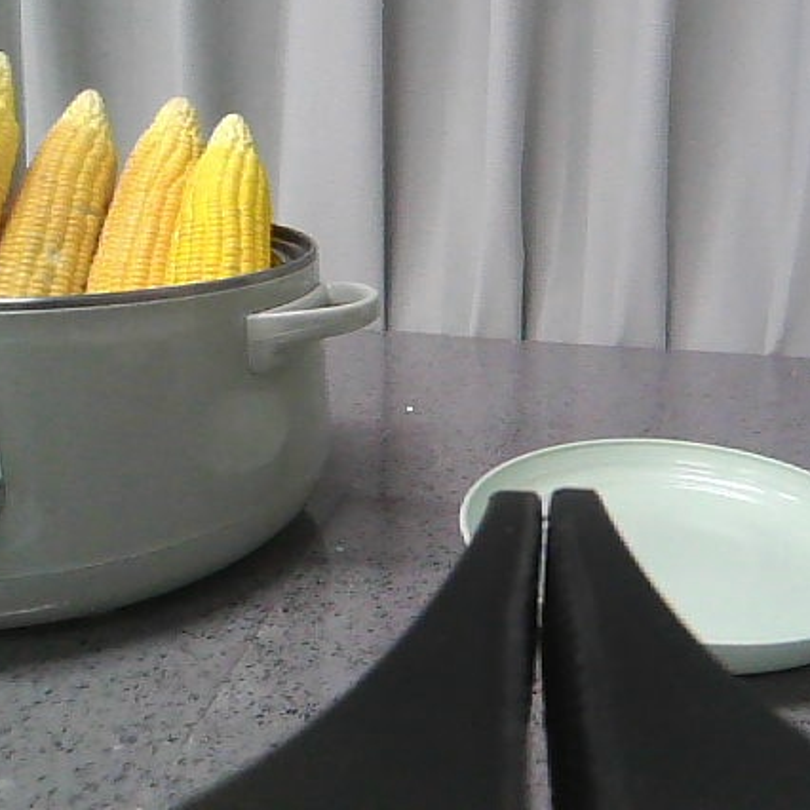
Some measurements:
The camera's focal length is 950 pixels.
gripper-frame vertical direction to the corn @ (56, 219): Down.
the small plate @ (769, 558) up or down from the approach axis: Down.
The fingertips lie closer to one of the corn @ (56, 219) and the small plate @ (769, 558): the small plate.
